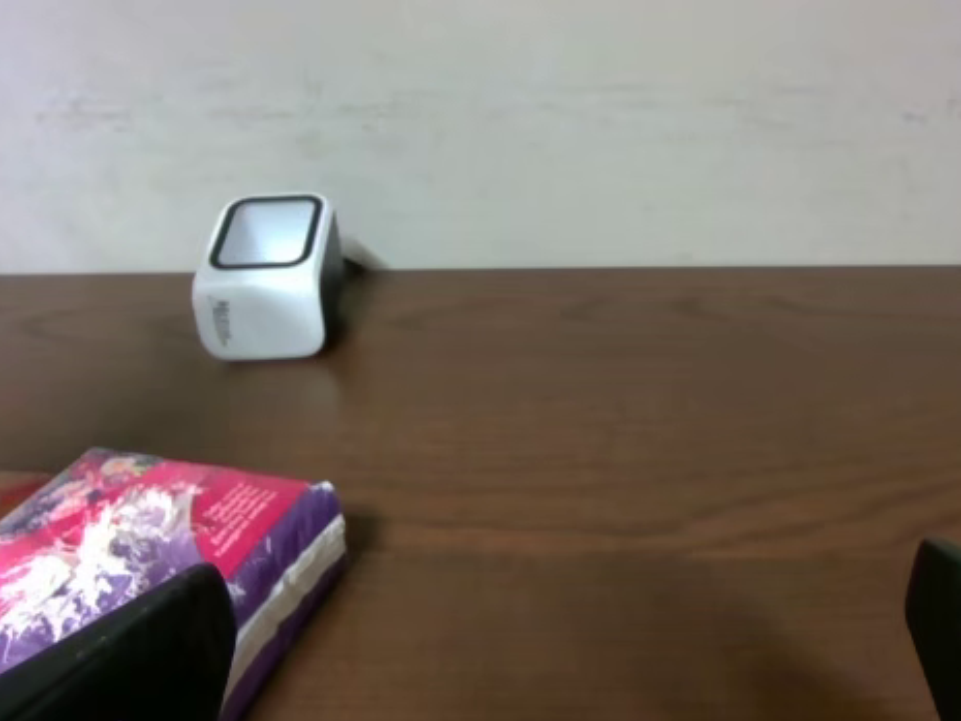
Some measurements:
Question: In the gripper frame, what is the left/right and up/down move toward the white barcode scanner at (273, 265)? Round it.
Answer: left: 20 cm and down: 6 cm

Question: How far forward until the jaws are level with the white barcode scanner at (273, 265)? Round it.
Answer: 38 cm

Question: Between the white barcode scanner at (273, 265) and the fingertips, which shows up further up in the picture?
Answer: the white barcode scanner at (273, 265)

